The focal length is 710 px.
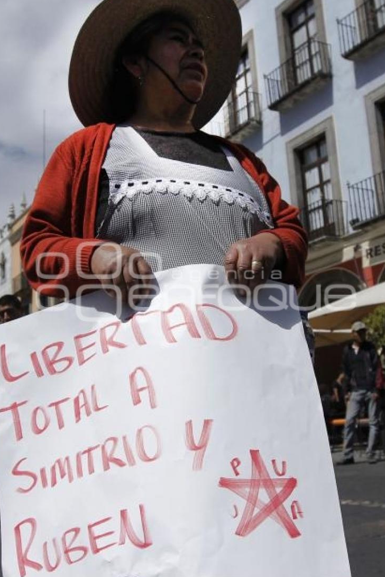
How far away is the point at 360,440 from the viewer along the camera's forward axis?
1116 cm

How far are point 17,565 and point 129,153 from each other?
89 centimetres

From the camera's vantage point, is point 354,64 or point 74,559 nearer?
point 74,559

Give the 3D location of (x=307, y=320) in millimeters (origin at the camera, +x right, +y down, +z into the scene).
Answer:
(251, 71, 1562)

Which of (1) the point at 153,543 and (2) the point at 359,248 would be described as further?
(2) the point at 359,248

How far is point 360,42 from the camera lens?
14.6m

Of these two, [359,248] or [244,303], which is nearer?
[244,303]

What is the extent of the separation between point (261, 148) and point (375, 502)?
559 inches

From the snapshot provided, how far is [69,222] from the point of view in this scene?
1.57 metres

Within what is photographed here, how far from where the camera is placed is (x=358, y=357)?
837 centimetres

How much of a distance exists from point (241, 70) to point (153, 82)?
1828 centimetres

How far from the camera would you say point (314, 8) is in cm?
1641

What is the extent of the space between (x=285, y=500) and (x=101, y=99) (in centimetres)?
117

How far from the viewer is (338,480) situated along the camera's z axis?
650cm

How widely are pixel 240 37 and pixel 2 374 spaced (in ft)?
3.97

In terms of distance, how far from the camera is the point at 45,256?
57.8 inches

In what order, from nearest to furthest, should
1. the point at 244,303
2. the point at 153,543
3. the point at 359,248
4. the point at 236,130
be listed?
the point at 153,543, the point at 244,303, the point at 359,248, the point at 236,130

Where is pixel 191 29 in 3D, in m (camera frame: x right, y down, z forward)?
(0.00, -0.67, 1.84)

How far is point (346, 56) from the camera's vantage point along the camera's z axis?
15.0 metres

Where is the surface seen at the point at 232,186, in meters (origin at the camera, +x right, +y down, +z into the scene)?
(0.09, -0.23, 1.64)

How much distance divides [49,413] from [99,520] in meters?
0.23

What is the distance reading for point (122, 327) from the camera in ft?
4.45

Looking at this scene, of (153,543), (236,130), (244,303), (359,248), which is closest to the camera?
(153,543)
